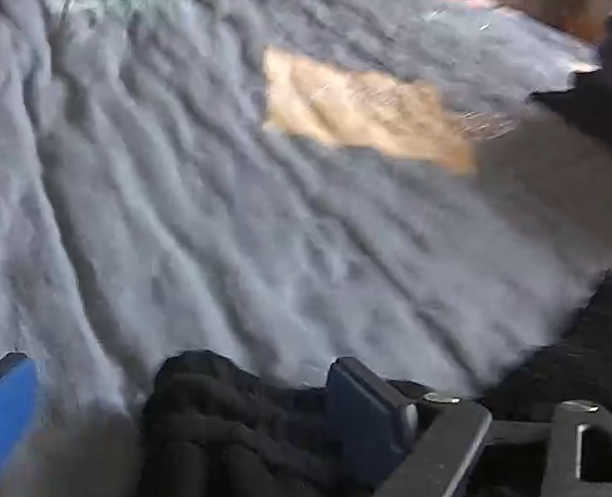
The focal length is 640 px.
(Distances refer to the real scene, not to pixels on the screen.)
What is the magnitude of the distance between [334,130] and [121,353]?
0.31 meters

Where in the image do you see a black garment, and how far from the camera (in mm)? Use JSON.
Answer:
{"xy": [234, 442], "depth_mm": 198}

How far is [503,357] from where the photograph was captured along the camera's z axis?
0.33 meters

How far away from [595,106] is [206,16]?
454 millimetres

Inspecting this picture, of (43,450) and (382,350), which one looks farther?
(382,350)

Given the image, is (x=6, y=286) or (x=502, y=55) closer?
(x=6, y=286)

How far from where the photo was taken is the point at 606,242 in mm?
460

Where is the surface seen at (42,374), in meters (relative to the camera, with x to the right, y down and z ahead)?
(-0.106, 0.053, 0.243)

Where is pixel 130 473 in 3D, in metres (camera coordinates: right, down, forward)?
(-0.061, 0.083, 0.218)

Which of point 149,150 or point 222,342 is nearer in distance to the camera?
point 222,342

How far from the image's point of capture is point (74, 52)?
1.750 ft

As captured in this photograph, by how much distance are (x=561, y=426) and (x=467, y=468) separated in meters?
0.02

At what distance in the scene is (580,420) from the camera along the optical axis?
0.314 feet

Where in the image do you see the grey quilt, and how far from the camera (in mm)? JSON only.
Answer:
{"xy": [164, 159], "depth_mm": 419}

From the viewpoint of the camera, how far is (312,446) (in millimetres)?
219

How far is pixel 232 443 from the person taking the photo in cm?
19.7

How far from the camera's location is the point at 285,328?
309mm

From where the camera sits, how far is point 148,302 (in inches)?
11.72

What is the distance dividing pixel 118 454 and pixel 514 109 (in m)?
0.56
